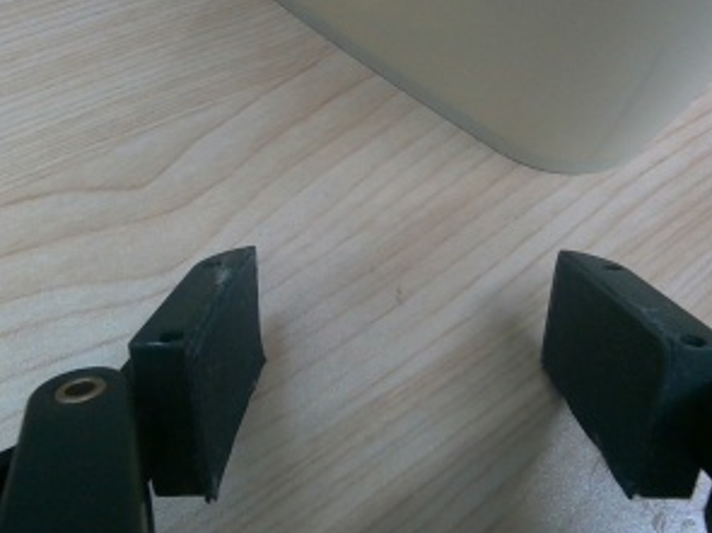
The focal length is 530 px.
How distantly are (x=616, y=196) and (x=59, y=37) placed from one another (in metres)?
0.157

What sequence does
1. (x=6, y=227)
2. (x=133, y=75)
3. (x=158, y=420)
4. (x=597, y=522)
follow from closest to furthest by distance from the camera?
(x=158, y=420), (x=597, y=522), (x=6, y=227), (x=133, y=75)

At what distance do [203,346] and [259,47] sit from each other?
10.8 centimetres

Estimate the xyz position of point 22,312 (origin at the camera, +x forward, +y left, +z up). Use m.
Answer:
(0.110, 0.070, -0.010)

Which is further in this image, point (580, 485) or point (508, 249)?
point (508, 249)

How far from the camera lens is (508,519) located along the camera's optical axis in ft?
0.306

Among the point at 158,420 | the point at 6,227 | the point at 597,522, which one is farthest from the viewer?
the point at 6,227

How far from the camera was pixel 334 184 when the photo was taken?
0.127 m

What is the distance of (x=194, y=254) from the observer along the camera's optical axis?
0.385ft

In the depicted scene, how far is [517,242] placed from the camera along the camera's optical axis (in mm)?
121

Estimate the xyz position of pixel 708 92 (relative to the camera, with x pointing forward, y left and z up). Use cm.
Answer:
(14.3, -9.7, 4.8)

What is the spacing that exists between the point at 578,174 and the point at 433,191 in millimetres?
37

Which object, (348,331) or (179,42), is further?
(179,42)

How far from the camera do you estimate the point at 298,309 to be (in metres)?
0.112

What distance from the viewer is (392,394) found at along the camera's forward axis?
10.4 centimetres

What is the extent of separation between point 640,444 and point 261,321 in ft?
0.236

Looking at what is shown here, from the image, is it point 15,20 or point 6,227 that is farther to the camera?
point 15,20

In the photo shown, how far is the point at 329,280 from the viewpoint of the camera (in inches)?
4.53

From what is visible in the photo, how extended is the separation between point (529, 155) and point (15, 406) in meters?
0.124

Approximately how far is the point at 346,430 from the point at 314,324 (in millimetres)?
23

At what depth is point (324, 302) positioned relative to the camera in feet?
0.369

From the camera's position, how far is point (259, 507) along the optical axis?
94 mm

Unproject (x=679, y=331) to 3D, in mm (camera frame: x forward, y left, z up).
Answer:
(67, -42, -8)
